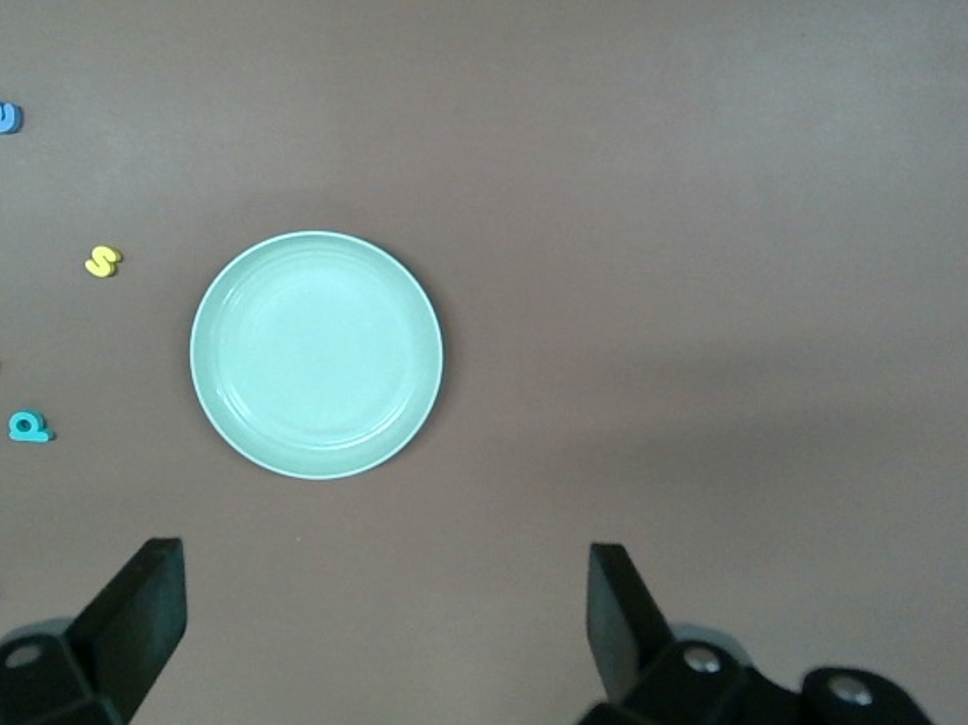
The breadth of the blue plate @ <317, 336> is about 8in.
